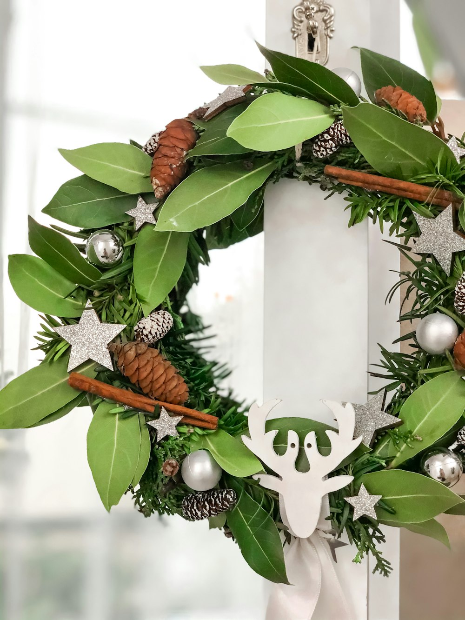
Can u tell how long the frosted pine cone located at (208, 503) is
Reply in plain English.
Answer:
Physically, the frosted pine cone located at (208, 503) is about 0.033 m in length.
How long is it, the white wooden reindeer head? Reply in plain English.
Answer:
The physical length of the white wooden reindeer head comes to roughly 0.081 m.
What is the length of the cinnamon stick located at (139, 401) at its widest or tallest, whichever is longer? Reply in plain English.
Answer:
In real life, the cinnamon stick located at (139, 401) is about 0.092 m long.
Tell me the width of the silver glitter star located at (89, 338) in the real world. Reply in plain English.
Answer:
The width across the silver glitter star located at (89, 338) works out to 0.045 m.
